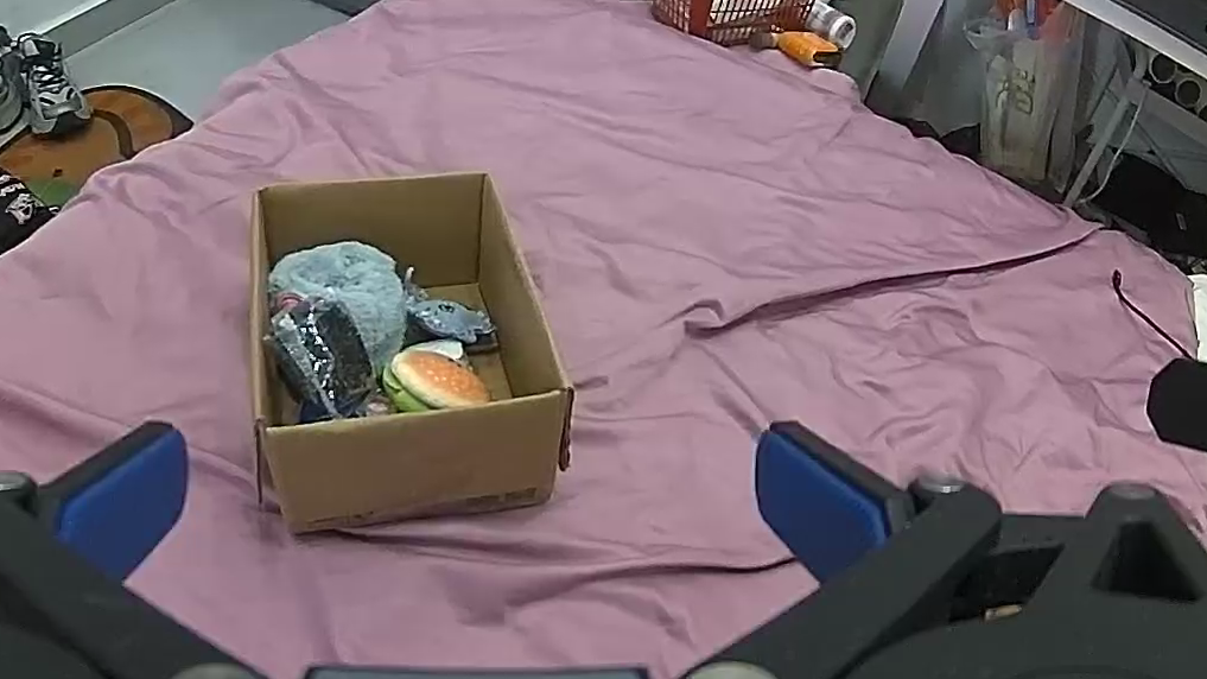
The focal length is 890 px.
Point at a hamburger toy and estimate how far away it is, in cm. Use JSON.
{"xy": [423, 384], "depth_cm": 46.7}
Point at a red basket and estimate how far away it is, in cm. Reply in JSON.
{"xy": [725, 14], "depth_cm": 92.9}
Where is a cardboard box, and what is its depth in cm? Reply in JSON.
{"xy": [501, 454], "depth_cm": 43.4}
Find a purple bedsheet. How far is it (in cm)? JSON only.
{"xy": [745, 249], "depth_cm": 65.8}
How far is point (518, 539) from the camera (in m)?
0.452
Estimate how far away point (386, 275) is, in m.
0.521
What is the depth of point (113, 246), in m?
0.603
